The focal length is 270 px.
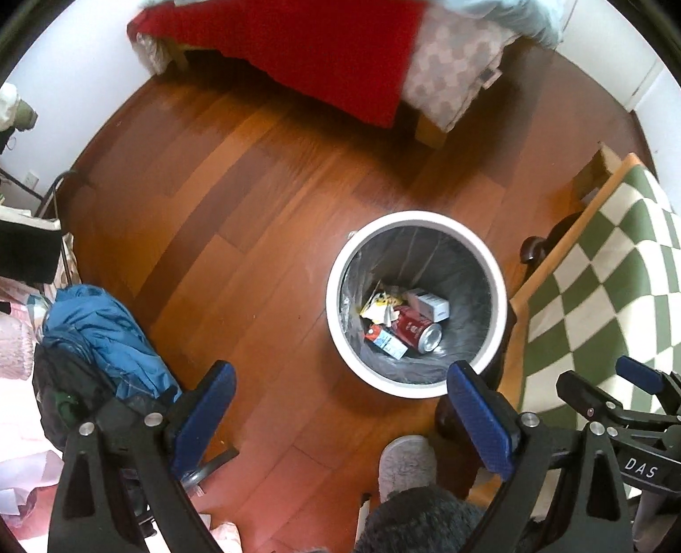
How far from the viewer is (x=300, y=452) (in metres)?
0.508

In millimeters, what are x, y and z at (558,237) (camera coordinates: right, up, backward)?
(482, 91, -454)

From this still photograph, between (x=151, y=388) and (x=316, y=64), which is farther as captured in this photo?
(x=316, y=64)

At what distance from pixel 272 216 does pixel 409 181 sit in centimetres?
36.3

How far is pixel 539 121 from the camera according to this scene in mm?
737

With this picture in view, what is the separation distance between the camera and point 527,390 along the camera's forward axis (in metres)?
0.269

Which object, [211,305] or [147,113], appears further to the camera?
[147,113]

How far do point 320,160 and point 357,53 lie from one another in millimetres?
313

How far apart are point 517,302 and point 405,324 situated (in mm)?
249

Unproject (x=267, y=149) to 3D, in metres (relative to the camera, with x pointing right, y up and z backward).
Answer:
(-0.212, 0.374, -0.716)

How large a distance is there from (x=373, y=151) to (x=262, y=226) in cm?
36.4

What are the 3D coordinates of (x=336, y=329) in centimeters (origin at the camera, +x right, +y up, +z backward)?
(-0.5, -6.2, -31.6)

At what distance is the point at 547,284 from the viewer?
0.395 metres

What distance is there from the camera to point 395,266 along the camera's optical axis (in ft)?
1.591

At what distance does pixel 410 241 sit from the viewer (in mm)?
398

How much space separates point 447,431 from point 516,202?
63.4 centimetres

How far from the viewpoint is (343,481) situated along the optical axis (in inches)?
19.10

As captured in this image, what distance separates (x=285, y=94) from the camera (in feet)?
2.566

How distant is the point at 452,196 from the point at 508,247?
0.199m

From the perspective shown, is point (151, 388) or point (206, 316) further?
point (206, 316)

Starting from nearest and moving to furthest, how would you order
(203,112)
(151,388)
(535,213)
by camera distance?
(151,388) < (535,213) < (203,112)

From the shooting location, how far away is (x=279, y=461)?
0.503 meters

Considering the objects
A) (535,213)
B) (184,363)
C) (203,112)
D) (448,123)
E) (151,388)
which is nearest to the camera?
(151,388)
